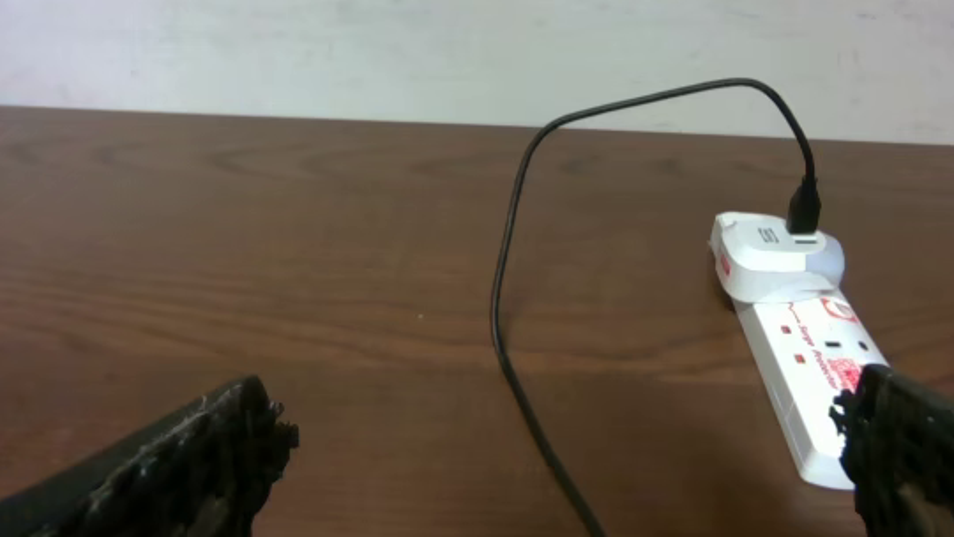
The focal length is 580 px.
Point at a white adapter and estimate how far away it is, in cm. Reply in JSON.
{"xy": [779, 269], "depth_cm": 32.6}
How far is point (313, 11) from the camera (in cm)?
55.2
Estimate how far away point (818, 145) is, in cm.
58.1
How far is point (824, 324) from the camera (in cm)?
31.5
